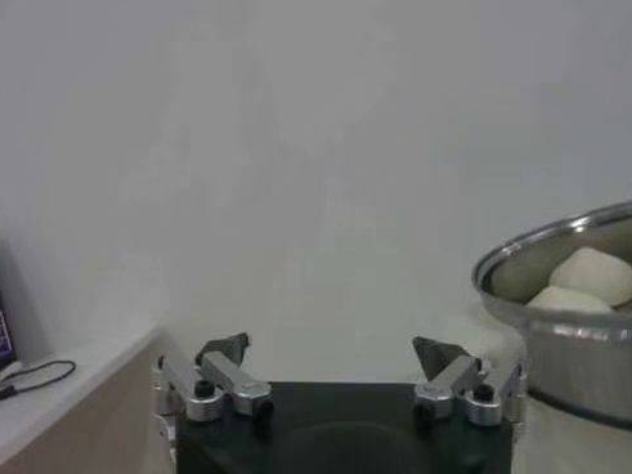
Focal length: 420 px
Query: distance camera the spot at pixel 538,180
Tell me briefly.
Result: Looks like 0.615 m.
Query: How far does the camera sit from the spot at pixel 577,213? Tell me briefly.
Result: Maybe 0.615 m.
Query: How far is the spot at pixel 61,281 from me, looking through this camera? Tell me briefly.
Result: 0.758 m, roughly.
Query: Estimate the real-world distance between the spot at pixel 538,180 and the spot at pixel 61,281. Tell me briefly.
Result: approx 0.814 m
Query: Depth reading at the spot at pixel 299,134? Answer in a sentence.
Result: I'd estimate 0.660 m.
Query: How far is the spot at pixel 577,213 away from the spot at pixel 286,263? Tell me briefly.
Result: Somewhere around 0.444 m.
